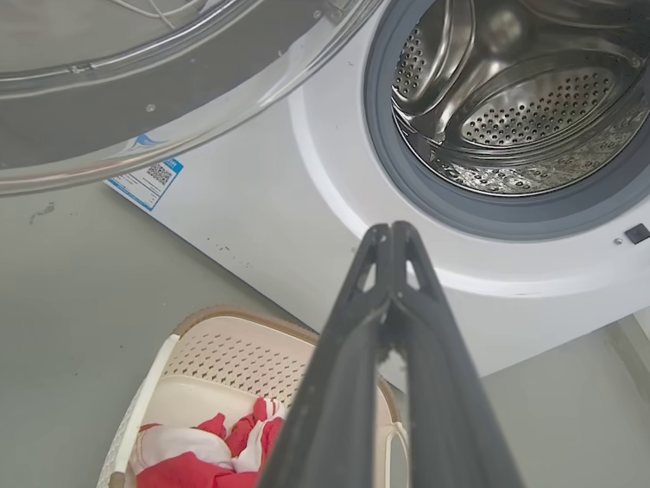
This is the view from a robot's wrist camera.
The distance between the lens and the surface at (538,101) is 28.0 inches.
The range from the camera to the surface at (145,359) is 22.1 inches.
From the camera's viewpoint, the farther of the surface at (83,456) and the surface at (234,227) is the surface at (234,227).
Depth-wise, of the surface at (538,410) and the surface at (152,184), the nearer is the surface at (152,184).
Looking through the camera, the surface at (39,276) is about 21.5 inches away.
